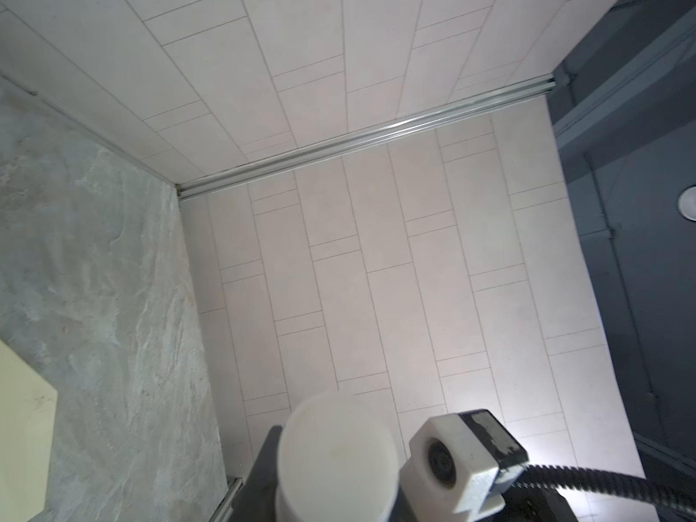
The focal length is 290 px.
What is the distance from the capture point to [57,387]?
0.317 m

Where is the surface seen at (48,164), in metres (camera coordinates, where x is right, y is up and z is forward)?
(-0.432, 0.132, 0.380)

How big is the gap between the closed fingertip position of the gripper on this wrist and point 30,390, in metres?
0.374

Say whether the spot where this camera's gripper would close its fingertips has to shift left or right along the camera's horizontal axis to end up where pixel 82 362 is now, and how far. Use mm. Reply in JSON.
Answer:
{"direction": "left", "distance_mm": 359}

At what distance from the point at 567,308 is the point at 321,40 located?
2.490 feet

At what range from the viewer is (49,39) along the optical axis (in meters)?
0.347

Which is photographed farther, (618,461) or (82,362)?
(618,461)

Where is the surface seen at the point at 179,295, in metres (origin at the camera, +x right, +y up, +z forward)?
(-0.389, -0.074, 0.622)

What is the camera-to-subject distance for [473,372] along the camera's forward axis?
29.18 inches

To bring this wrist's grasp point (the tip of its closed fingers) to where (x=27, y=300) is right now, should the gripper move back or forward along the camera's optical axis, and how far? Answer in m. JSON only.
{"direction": "forward", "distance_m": 0.217}

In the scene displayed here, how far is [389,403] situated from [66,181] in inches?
30.34

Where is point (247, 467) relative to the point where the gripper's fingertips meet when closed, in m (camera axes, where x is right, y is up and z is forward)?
(-0.254, -0.453, 0.625)

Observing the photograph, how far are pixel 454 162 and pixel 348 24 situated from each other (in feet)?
1.406

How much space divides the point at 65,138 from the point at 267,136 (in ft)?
1.216

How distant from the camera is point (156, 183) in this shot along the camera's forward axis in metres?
0.636

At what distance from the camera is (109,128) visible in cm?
50.8

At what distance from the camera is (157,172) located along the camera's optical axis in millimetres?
676

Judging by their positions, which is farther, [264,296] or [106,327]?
[264,296]

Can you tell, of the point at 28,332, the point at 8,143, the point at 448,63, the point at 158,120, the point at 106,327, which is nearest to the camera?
the point at 28,332

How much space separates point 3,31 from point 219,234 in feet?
1.618

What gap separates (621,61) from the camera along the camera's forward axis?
87.28 inches

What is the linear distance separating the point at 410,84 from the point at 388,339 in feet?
1.778

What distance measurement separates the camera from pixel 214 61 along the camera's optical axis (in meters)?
0.452

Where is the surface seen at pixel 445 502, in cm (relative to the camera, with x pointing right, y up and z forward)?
(4.8, -11.4, 14.8)

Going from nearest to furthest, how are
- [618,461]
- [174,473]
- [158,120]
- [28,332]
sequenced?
[28,332] < [174,473] < [158,120] < [618,461]

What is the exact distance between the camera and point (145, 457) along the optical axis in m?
0.425

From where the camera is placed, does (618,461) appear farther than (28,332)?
Yes
